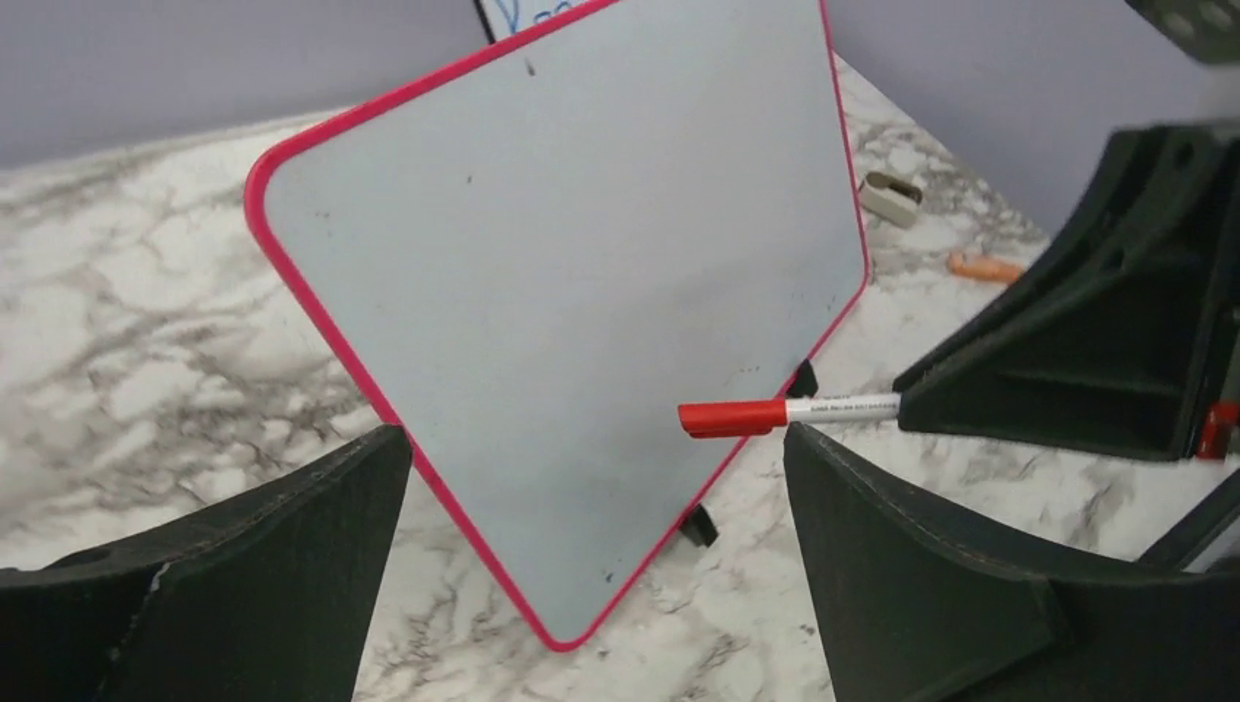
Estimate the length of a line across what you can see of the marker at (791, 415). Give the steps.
Physical span: about 8.1 cm
Opposite edges: (680, 422), (897, 410)
Span in the image = sqrt((897 - 680)^2 + (422 - 410)^2) = 217 px
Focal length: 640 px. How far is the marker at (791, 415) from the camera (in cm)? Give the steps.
Depth = focal length * physical span / span in the image = 640 * 8.1 / 217 = 23.9 cm
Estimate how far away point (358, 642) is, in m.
0.117
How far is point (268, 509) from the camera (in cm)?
9.0
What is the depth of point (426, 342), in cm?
27.1
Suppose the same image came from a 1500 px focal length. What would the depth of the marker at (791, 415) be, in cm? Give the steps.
Depth = focal length * physical span / span in the image = 1500 * 8.1 / 217 = 56.0 cm
